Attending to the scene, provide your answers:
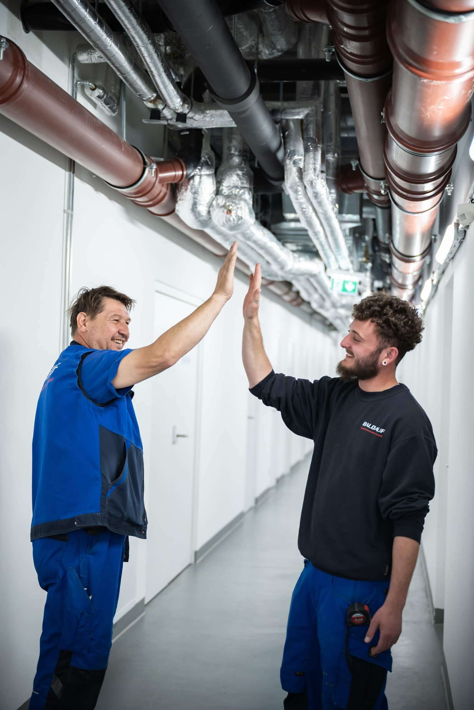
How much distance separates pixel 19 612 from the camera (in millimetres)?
2395

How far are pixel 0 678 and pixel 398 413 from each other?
6.00 feet

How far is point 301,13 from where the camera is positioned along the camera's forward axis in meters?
1.91

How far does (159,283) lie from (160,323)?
0.27 metres

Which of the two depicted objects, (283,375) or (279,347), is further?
(279,347)

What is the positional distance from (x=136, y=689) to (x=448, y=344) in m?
2.68

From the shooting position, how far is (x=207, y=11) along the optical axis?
1.71m

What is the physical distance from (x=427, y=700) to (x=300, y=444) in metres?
8.37

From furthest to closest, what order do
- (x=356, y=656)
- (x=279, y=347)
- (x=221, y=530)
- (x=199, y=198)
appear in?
(x=279, y=347) > (x=221, y=530) > (x=199, y=198) > (x=356, y=656)

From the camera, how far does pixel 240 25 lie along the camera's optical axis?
2.59 meters

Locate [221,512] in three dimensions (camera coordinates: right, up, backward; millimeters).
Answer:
(-149, -1482, -5492)

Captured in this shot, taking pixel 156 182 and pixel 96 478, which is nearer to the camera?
pixel 96 478

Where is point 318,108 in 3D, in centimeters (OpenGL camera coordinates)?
(40, 121, -286)

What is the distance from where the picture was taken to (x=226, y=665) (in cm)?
305

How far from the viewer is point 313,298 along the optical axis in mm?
6852

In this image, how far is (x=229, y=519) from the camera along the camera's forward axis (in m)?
5.78

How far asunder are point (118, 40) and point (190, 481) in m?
3.32

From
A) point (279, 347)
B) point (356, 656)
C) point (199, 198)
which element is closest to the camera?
point (356, 656)

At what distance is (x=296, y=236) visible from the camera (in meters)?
6.08

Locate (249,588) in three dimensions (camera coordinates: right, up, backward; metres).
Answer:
(0.09, -1.69, -4.22)

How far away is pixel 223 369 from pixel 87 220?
2767mm

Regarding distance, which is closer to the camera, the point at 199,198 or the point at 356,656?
the point at 356,656

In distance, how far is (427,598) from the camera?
13.6 ft
